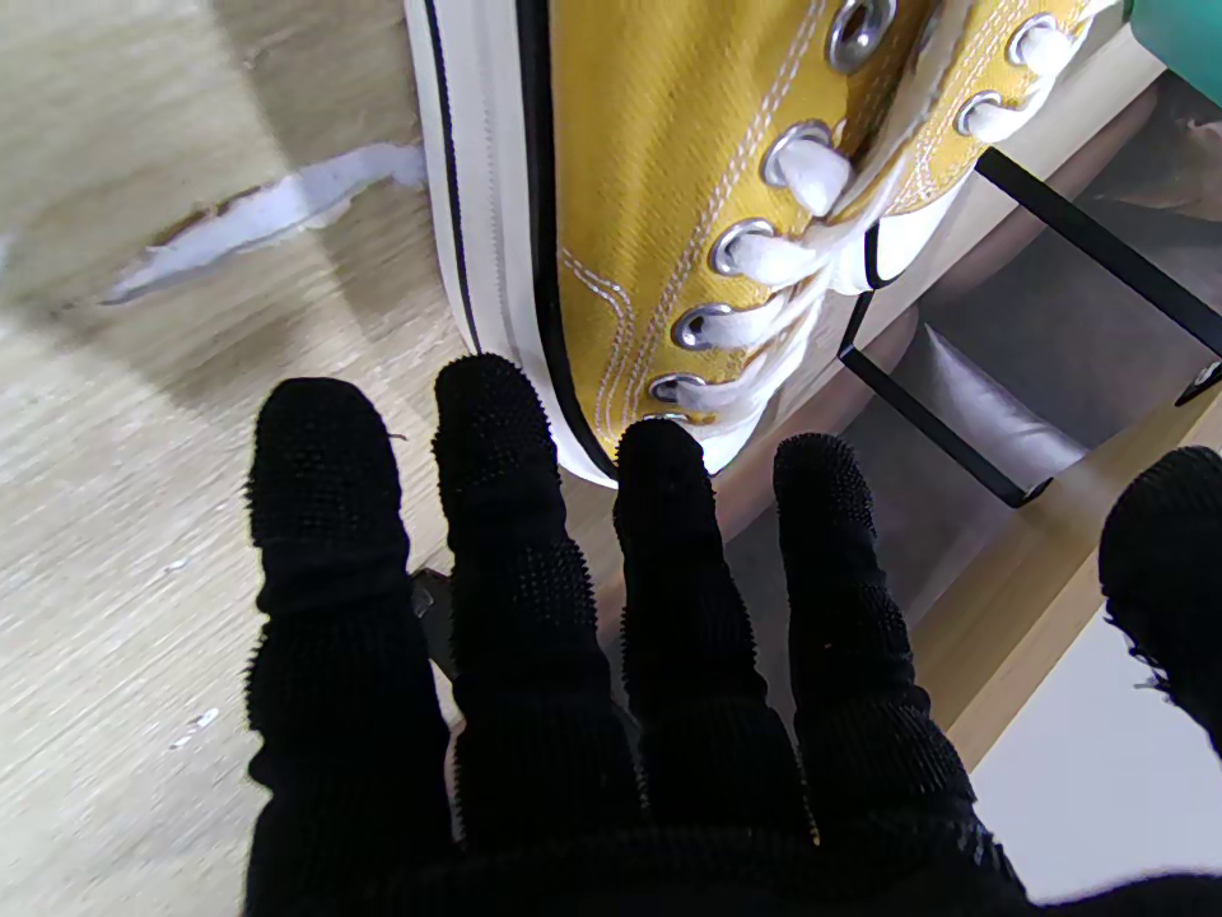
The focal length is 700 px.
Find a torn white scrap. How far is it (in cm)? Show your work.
Position in the image: (295, 205)
Edges: (115, 284), (420, 150)
Size in the image = √((420 - 115)² + (284 - 150)²) = 333 px
Actual size ≈ 4.9 cm
Depth = focal length · actual size / size in the image = 700 · 4.9 / 333 = 10.3 cm
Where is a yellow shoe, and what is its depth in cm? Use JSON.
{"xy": [680, 142], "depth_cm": 9.1}
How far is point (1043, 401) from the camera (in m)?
0.496
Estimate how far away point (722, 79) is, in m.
0.085
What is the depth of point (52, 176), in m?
0.081
